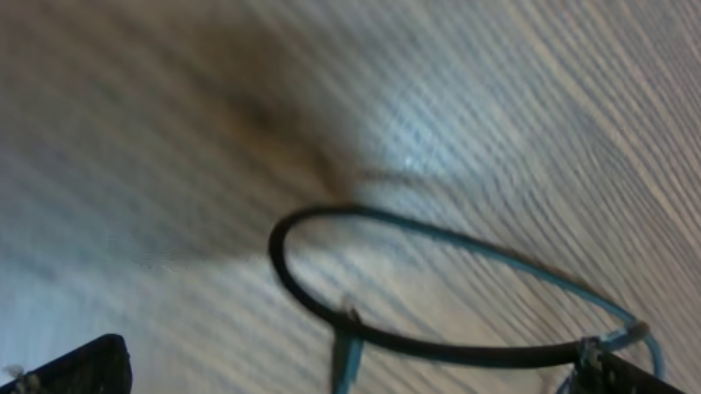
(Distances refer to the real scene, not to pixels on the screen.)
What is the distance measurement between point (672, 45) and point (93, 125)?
0.205m

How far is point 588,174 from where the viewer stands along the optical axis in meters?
0.180

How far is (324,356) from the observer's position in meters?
0.179

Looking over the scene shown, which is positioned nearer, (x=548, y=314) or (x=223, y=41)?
(x=223, y=41)

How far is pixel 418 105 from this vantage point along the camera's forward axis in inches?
6.13

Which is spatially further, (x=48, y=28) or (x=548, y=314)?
(x=548, y=314)

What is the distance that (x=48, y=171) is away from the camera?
137 mm

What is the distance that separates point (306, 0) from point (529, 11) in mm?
76

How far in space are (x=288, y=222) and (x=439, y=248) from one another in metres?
0.059

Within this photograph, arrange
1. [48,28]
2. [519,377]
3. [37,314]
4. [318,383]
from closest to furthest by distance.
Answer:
1. [48,28]
2. [37,314]
3. [318,383]
4. [519,377]

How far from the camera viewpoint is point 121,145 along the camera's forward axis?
13.9cm

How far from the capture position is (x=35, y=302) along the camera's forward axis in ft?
0.484

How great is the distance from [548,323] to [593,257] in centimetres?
3.5

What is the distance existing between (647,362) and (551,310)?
72 millimetres

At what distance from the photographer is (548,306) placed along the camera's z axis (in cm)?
19.6

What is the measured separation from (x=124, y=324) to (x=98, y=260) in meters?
0.025

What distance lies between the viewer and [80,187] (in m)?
0.140

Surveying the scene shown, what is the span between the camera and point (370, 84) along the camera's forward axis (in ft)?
0.493

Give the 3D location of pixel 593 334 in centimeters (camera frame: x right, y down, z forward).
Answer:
(11.3, 6.4, 20.8)

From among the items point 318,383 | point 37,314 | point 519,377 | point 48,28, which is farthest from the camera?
point 519,377

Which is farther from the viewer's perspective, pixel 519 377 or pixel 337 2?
pixel 519 377

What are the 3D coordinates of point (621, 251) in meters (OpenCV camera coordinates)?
(0.119, 0.024, 0.196)

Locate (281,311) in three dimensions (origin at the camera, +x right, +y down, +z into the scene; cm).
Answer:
(-2.6, 4.3, 16.9)
